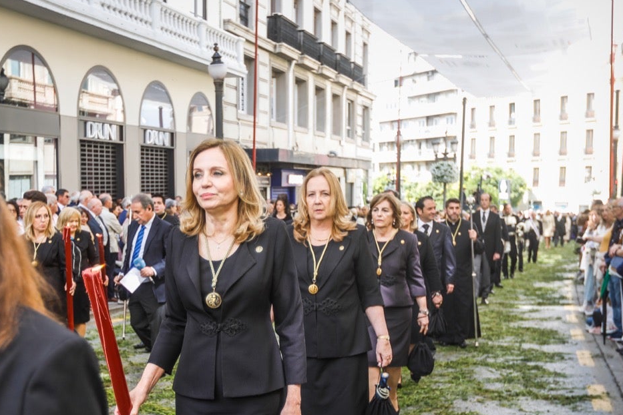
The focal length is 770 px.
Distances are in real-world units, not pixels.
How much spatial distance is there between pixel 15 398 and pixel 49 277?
300 inches

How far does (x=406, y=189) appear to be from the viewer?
67.4m

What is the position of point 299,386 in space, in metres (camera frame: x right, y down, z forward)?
(-0.06, 0.85, 3.62)

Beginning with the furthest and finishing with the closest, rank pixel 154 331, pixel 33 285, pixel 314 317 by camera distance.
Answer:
pixel 154 331 → pixel 314 317 → pixel 33 285

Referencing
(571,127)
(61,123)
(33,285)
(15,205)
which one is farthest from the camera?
(571,127)

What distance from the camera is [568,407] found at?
25.9 ft

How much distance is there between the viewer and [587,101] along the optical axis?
79853mm

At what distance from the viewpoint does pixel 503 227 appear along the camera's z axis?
21.9 meters

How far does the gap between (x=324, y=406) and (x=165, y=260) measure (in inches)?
70.3

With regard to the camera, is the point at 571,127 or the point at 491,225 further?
the point at 571,127

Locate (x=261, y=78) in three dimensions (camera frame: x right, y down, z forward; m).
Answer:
(-1.86, -4.71, 28.56)

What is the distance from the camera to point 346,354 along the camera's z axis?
498 centimetres

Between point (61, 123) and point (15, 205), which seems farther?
point (61, 123)

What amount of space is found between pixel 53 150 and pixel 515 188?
61859mm

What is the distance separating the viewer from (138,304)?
10.1m

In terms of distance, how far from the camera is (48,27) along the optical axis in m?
15.8

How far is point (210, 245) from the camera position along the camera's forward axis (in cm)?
364

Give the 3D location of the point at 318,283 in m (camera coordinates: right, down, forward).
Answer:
(0.05, 0.50, 5.14)

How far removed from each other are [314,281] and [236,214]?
1616 mm

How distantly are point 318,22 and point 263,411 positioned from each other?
3305cm

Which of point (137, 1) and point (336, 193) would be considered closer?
point (336, 193)

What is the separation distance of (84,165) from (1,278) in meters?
16.6

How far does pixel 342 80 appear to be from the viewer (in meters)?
38.7
